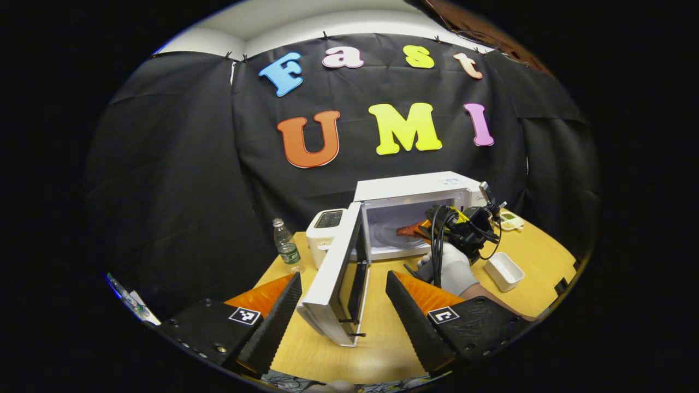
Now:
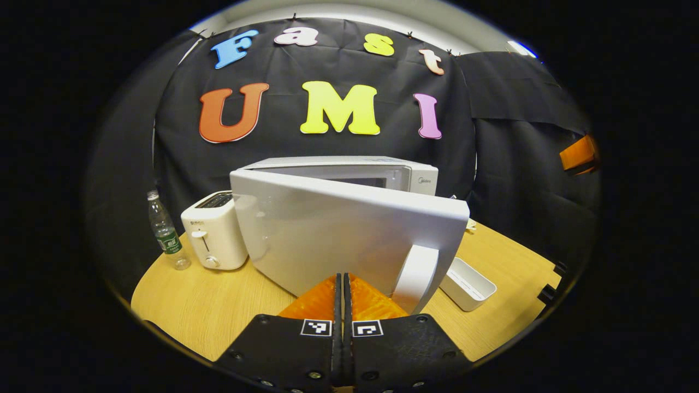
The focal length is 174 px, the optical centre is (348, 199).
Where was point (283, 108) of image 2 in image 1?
[357, 133]
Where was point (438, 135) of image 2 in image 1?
[490, 142]
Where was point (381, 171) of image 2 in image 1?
[450, 194]
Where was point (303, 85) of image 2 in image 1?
[369, 109]
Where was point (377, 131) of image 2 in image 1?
[439, 145]
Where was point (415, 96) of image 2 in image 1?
[465, 106]
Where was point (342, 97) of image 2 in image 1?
[404, 117]
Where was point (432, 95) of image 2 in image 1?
[479, 102]
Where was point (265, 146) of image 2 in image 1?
[348, 168]
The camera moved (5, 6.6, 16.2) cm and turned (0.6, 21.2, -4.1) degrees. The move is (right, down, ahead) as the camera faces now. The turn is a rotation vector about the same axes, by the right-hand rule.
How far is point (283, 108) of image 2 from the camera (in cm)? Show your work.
In image 1: (357, 133)
Lens distortion: too large to triangulate
Depth by eye ≈ 57.4 cm
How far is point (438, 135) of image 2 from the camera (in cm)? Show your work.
In image 1: (490, 142)
Lens distortion: too large to triangulate
Depth by eye ≈ 78.6 cm
